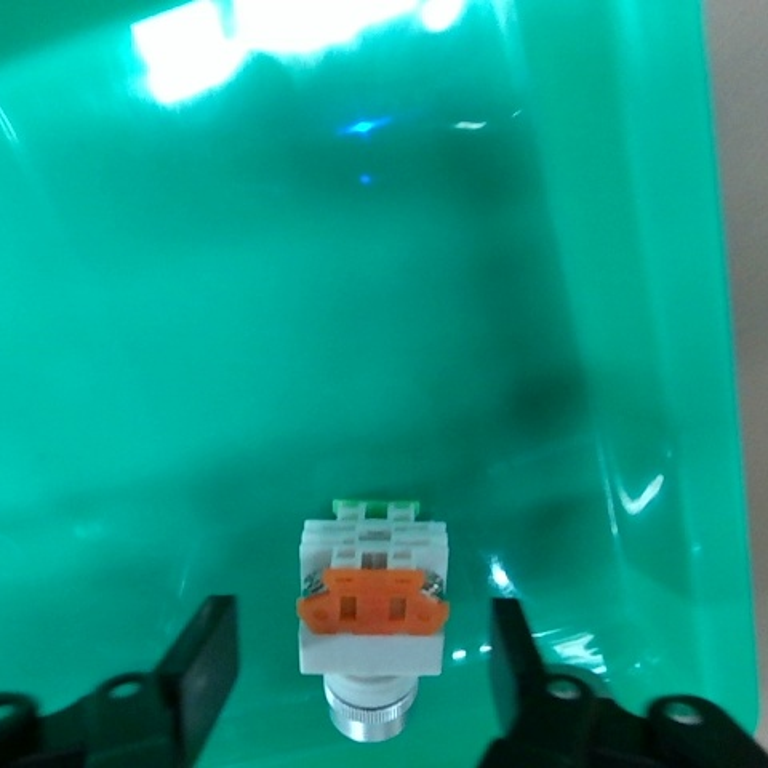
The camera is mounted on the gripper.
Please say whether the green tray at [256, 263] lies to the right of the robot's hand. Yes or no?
No.
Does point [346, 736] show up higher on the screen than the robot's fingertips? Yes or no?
No.
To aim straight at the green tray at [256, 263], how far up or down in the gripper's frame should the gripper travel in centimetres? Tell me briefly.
Approximately 9.3 cm up.
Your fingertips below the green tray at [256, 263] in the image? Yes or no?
Yes.
